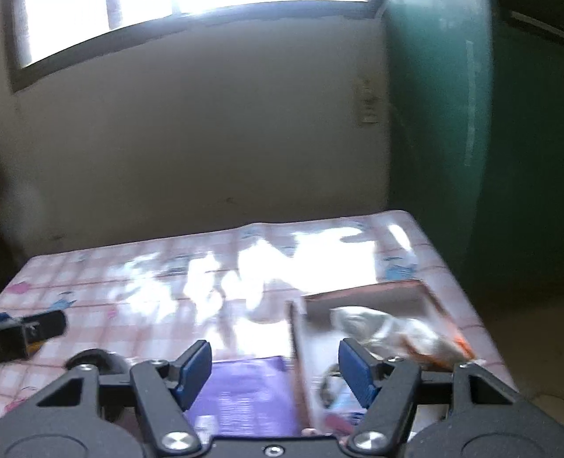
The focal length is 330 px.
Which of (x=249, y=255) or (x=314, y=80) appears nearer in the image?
(x=249, y=255)

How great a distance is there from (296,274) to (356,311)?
0.544ft

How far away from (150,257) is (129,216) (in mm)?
724

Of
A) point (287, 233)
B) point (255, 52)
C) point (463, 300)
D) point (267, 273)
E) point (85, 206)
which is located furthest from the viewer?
point (85, 206)

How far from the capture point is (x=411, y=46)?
0.803m

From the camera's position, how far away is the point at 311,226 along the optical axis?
0.606 m

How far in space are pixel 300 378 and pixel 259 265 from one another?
0.228 m

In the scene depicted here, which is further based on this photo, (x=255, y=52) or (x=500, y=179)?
(x=255, y=52)

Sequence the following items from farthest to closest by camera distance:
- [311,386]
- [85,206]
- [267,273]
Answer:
[85,206] → [267,273] → [311,386]

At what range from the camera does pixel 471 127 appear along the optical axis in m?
0.626

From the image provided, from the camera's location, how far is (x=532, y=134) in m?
0.570

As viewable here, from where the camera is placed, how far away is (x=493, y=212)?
2.179ft

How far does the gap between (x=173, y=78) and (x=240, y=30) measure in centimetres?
27.6

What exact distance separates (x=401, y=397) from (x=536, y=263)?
1016 millimetres

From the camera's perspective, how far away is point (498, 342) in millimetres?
823

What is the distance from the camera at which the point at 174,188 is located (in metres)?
1.172

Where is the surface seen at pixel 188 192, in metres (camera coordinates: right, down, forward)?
(-0.348, -0.141, 1.187)

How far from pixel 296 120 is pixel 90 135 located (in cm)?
75.9

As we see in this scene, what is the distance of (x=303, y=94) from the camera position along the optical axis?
3.500ft

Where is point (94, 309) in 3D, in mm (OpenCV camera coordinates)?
(-306, 124, 458)

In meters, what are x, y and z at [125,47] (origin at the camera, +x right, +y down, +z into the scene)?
(-0.528, -0.646, 0.907)

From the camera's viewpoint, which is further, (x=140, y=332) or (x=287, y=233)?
(x=287, y=233)

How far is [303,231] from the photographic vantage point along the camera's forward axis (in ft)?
1.942
